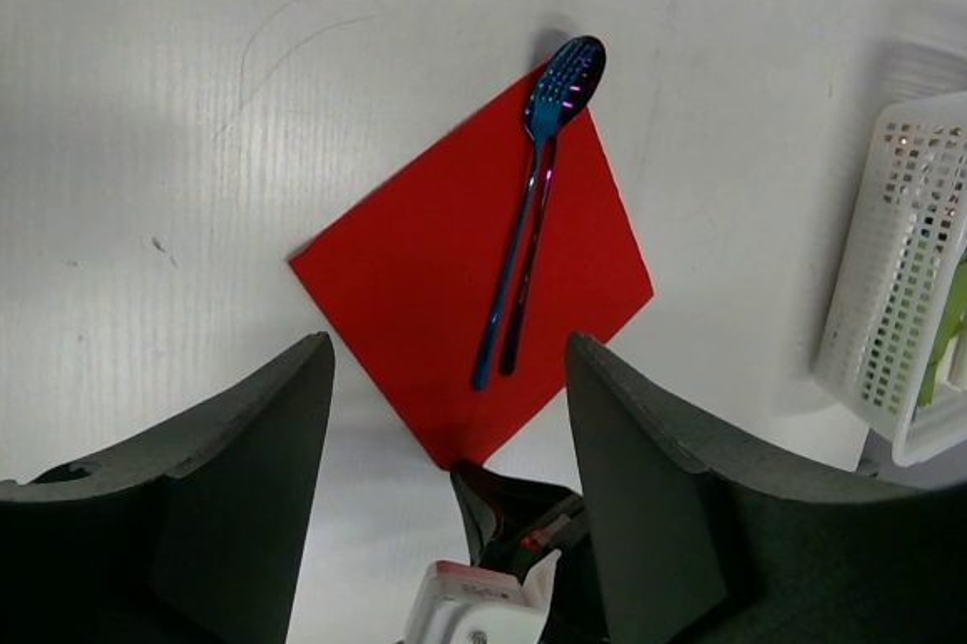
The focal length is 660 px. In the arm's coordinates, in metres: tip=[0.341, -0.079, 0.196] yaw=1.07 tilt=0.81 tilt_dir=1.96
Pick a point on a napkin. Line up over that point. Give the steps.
Napkin: pixel (447, 347)
Where the gripper would land: (228, 210)
Offset right in the image ~ 0.119 m
Offset up in the image ~ -0.096 m
Image right, in the arm's axes = (cos(yaw), sin(yaw)) = (cos(1.07), sin(1.07)) = (0.480, 0.877)
Image up, in the arm's axes = (-sin(yaw), cos(yaw)) = (-0.877, 0.480)
Move = offset right * image right + offset up * image up = 0.119 * (0.480, 0.877) + (-0.096) * (-0.877, 0.480) = (0.141, 0.058) m
Goal = tip + move = (0.341, -0.079) + (0.141, 0.058) = (0.482, -0.021) m
Length of the move = sqrt(0.141**2 + 0.058**2) = 0.152 m
Lined up before moving (within 0.02 m)? 0.152 >= 0.02, so no
